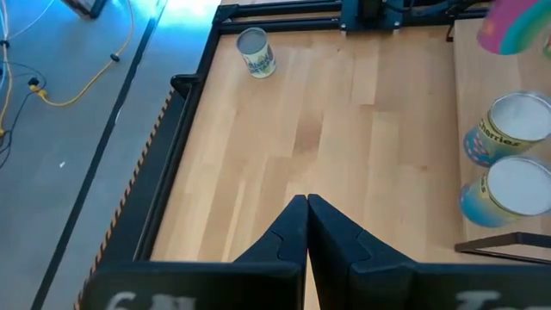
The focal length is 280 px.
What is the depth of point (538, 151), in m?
0.40
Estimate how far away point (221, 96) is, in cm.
63.5
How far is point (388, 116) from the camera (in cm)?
51.7
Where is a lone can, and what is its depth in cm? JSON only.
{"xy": [256, 52], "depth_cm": 54.9}
